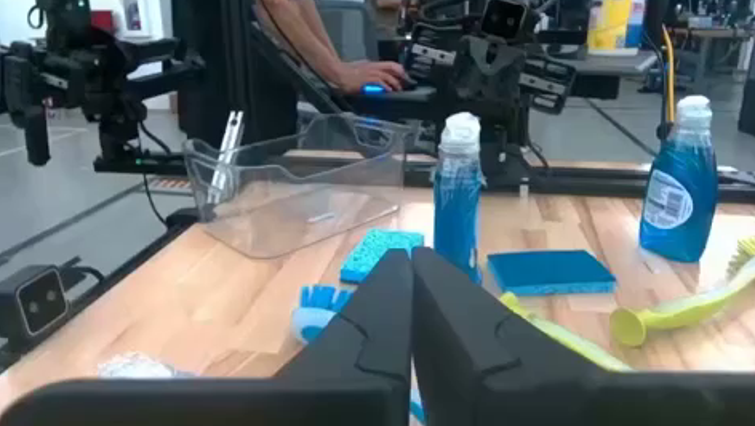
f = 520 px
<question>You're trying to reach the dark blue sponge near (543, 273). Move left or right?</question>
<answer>right</answer>
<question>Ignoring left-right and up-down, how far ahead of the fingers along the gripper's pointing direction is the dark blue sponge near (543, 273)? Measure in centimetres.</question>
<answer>33.7 centimetres</answer>
